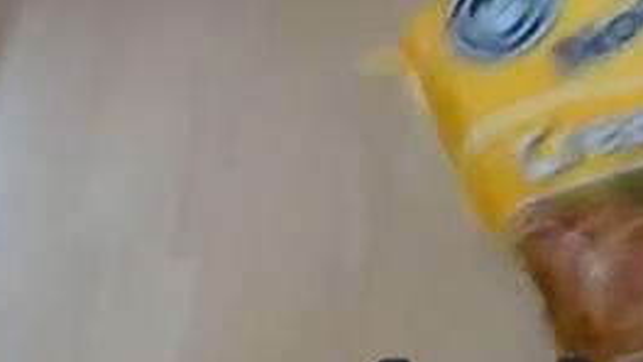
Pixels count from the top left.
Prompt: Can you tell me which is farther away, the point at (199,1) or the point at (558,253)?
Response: point at (199,1)

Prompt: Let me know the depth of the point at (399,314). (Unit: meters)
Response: 0.182

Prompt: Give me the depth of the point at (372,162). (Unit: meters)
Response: 0.195

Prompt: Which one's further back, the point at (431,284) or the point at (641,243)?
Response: point at (431,284)

